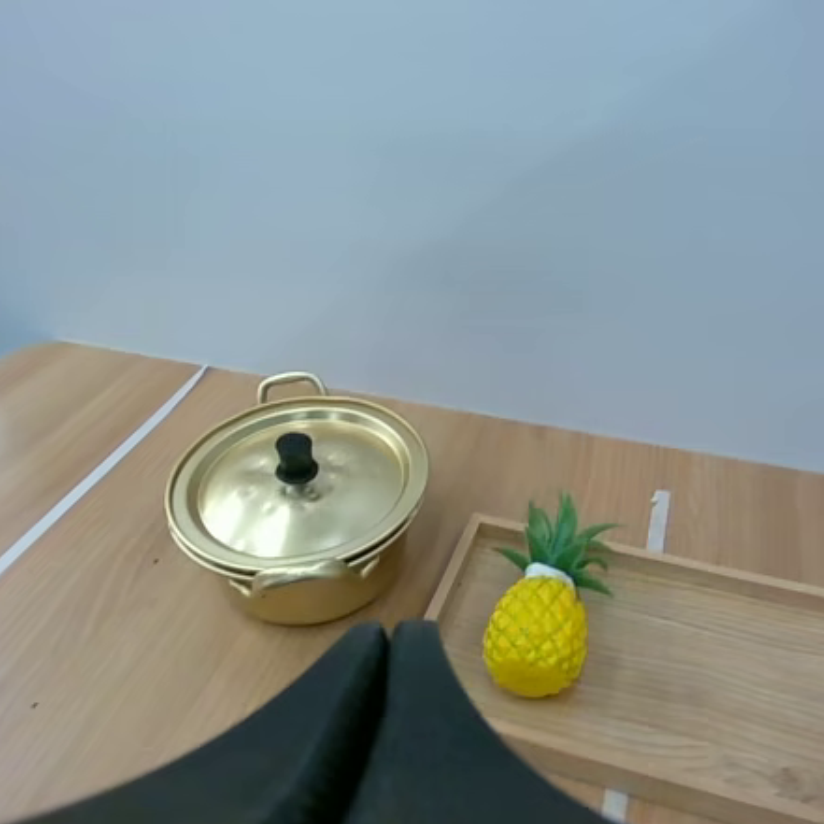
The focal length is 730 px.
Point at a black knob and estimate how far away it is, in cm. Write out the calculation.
Pixel: (296, 456)
Edge pixels: (297, 432), (297, 484)
Size in the image = 484 - 432 = 52 px
Physical size ≈ 3.4 cm
Depth = focal length × physical size / size in the image = 730 × 3.4 / 52 = 47.7 cm
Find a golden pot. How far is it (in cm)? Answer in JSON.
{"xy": [296, 509], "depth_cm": 45.1}
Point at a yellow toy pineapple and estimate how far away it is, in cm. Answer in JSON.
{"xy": [537, 626], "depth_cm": 39.2}
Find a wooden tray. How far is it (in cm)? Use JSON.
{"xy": [752, 699], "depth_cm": 42.0}
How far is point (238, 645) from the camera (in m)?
0.463
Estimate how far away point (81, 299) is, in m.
0.714
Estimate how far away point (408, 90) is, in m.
0.493
